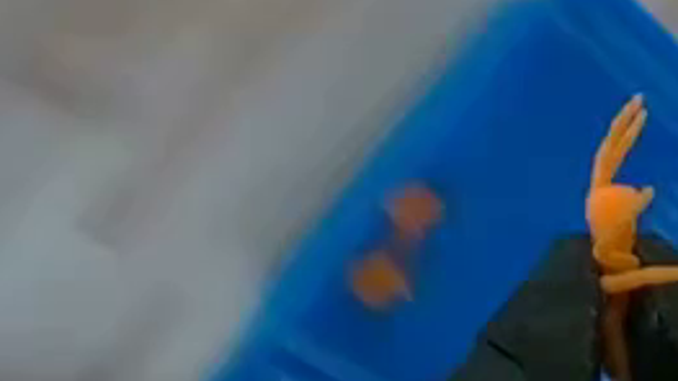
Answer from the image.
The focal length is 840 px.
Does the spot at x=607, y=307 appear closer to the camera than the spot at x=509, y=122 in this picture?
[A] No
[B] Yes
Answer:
[B] Yes
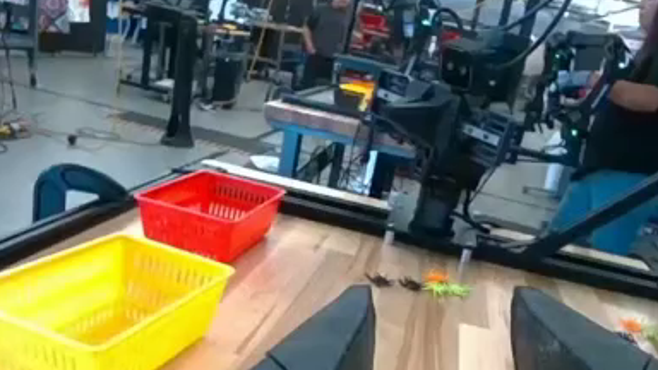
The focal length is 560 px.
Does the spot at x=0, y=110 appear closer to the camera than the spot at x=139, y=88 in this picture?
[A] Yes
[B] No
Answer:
[A] Yes
